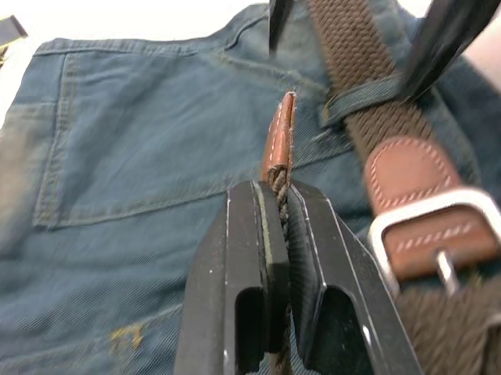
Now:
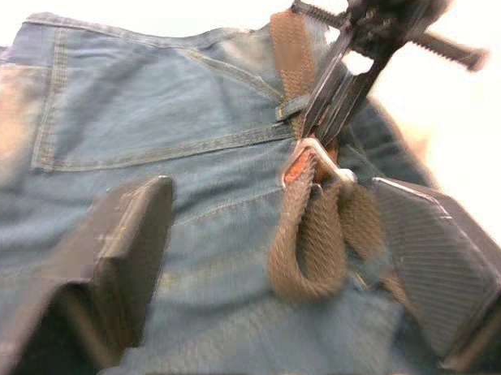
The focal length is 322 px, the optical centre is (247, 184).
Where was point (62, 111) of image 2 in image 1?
[68, 152]
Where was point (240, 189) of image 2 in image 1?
hidden
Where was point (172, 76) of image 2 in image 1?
[194, 90]
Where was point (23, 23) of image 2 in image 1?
[33, 56]
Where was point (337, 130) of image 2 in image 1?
moved
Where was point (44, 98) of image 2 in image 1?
[49, 139]
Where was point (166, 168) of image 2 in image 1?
[179, 215]
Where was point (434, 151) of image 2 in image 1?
out of view
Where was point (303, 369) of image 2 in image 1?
out of view
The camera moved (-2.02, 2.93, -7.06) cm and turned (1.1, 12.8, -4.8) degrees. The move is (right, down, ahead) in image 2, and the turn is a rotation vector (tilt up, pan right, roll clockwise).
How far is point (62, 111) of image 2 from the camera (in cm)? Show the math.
Same point in image 1: (68, 152)
Lens distortion: small
With the camera's turn undone = (68, 152) rotated by (-1.1, -12.8, 4.8) degrees = (-37, 133)
Disparity in x = -37 - 62 = -99 px
Pixels from centre = -37 - 247 = -284 px
Depth = (focal length * move right - pixels from centre * move ahead) / disparity = (322 * (-2.02) - (-284) * (-7.06)) / (-99) = (-650.44 - 2005.04) / (-99) = -2655.48 / (-99) = 26.8 cm
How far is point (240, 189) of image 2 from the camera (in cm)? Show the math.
Same point in image 1: hidden, so can't triangulate
Depth ≈ 22.8 cm
